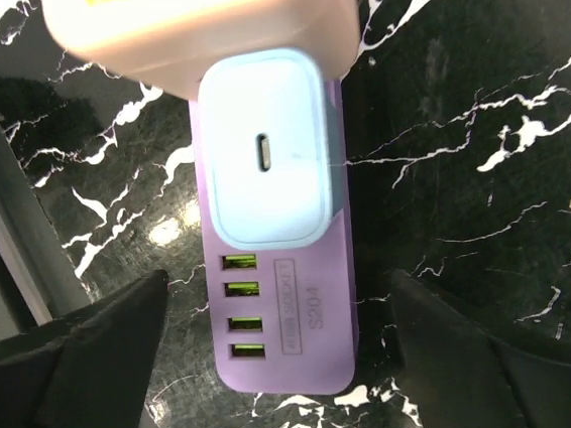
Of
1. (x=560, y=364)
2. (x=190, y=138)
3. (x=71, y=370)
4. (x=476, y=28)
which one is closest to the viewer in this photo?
(x=560, y=364)

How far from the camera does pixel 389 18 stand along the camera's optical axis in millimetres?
156

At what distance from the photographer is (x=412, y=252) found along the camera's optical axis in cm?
15.3

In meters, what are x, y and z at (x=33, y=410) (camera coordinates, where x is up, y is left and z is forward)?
(-0.035, 0.045, 0.068)

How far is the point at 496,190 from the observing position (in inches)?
5.78

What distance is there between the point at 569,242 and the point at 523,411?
0.323 feet

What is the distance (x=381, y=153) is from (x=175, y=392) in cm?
13.7

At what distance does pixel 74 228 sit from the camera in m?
0.186

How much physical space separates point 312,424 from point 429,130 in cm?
12.8

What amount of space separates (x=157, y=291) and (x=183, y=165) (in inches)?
2.41

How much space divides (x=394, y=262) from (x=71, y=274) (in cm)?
15.0

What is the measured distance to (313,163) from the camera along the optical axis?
8.3cm

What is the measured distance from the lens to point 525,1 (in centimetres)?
14.6

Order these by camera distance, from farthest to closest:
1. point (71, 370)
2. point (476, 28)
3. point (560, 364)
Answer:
point (476, 28) → point (71, 370) → point (560, 364)

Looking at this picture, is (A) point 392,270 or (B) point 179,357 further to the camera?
(B) point 179,357

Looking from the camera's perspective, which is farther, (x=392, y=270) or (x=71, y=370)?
(x=392, y=270)

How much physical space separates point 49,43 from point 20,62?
0.019 m

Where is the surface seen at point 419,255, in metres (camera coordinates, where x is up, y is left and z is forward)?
(-0.016, -0.052, 0.152)

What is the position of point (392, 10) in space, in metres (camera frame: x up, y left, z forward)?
(0.079, -0.042, 0.156)

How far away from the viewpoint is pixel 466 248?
0.488 feet

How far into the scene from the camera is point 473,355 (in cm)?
8.5

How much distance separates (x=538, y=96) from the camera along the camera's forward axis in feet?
0.474

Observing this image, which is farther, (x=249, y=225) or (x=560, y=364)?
(x=249, y=225)
